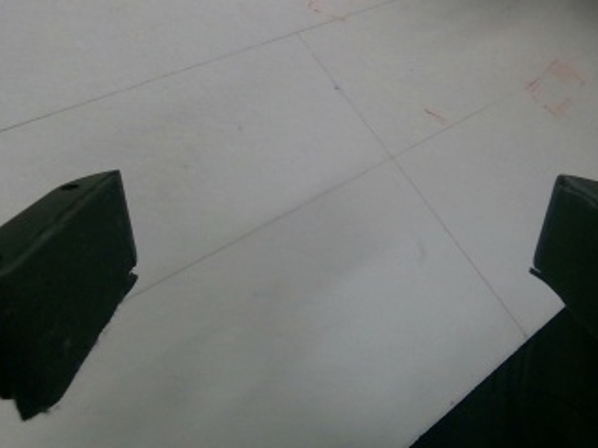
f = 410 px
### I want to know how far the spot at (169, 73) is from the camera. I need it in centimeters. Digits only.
20.5

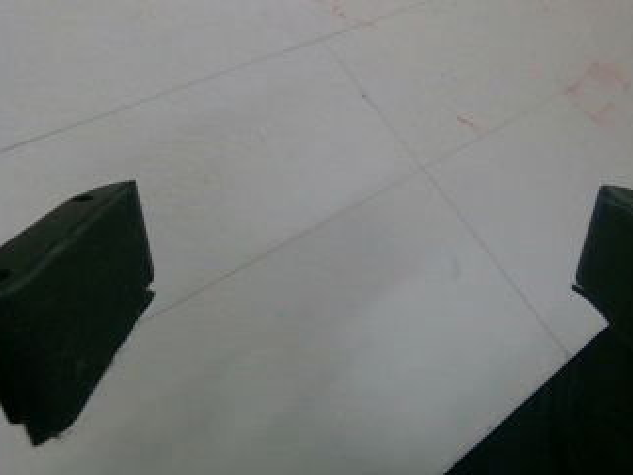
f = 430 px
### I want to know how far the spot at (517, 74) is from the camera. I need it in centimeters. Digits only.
24.6

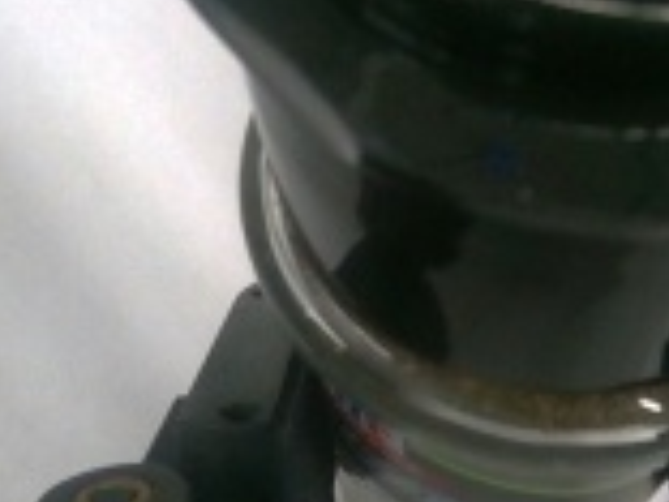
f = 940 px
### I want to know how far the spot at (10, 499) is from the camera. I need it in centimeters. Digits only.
13.5

